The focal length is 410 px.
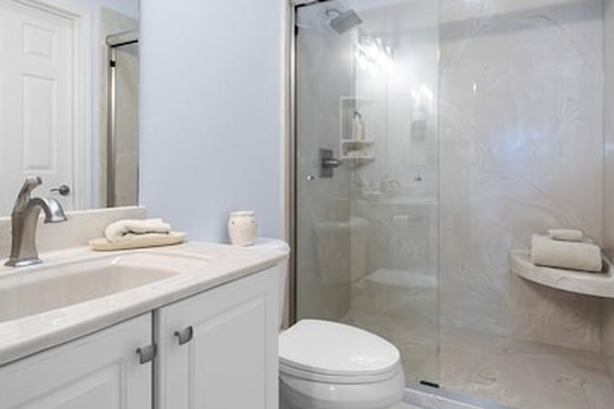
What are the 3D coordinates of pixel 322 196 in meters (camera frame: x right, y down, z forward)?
(0.09, -0.05, 2.30)

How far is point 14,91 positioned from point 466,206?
230 cm

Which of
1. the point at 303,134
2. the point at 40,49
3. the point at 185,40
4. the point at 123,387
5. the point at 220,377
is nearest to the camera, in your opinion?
the point at 123,387

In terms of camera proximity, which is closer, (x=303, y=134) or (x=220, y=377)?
(x=220, y=377)

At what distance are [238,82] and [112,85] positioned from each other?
1.91ft

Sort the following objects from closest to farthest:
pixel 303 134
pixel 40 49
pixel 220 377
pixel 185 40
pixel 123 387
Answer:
pixel 123 387 → pixel 220 377 → pixel 40 49 → pixel 185 40 → pixel 303 134

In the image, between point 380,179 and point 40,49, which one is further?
point 380,179

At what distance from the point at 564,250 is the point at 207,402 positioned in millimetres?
1916

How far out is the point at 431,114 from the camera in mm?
2270

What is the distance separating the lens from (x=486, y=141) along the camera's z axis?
96.5 inches

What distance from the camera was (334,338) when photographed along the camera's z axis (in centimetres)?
150

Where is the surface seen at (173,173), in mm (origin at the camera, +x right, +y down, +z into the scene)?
(-455, -111, 1423)

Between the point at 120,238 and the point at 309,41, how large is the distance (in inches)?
57.7

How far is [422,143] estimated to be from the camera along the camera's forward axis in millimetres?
2225

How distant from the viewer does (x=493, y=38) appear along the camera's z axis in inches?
93.7

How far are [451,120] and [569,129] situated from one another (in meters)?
0.63

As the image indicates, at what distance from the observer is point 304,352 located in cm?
141

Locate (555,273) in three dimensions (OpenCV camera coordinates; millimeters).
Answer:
(1231, 332, 2055)

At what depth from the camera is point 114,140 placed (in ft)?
4.06

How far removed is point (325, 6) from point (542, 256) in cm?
171

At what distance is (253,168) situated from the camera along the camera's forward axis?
1.83 metres

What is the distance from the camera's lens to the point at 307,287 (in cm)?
225

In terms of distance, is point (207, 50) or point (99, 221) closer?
point (99, 221)
